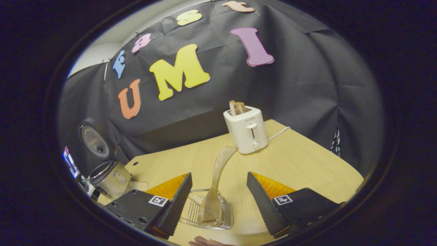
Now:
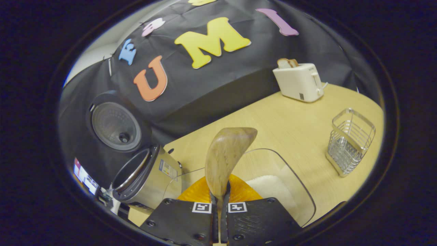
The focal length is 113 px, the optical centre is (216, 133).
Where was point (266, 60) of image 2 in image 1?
[221, 99]
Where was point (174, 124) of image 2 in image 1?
[142, 143]
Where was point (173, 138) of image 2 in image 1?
[142, 152]
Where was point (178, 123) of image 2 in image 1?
[145, 143]
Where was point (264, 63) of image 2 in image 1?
[217, 103]
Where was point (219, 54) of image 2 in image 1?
[179, 89]
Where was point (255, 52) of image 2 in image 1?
[212, 89]
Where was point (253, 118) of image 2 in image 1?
[193, 156]
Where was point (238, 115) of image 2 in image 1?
[185, 150]
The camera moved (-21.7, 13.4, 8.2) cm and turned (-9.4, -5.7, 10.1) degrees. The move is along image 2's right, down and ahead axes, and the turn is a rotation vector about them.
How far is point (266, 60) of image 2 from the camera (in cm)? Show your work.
Same point in image 1: (221, 99)
Lens distortion: too large to triangulate
Estimated depth ≈ 42.8 cm
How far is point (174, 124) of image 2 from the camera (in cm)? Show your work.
Same point in image 1: (142, 143)
Lens distortion: too large to triangulate
Estimated depth ≈ 76.9 cm
